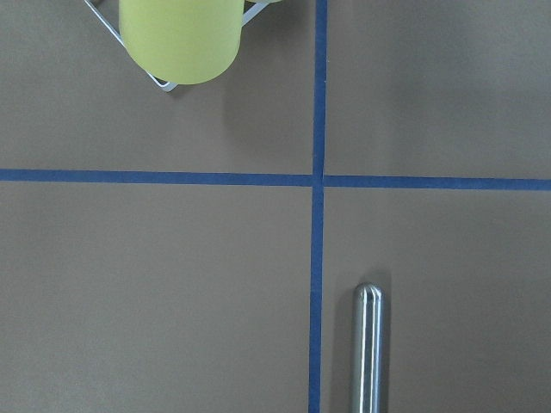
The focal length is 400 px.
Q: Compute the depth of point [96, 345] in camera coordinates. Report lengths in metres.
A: Its depth is about 0.338 m.
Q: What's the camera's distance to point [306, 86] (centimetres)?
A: Approximately 33.9 cm.
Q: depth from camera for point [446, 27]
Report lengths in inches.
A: I'd say 13.4 in.
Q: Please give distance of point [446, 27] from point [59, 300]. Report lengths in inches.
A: It comes to 15.8 in.
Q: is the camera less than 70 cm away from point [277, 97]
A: yes
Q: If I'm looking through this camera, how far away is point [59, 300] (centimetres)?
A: 33.7 cm.
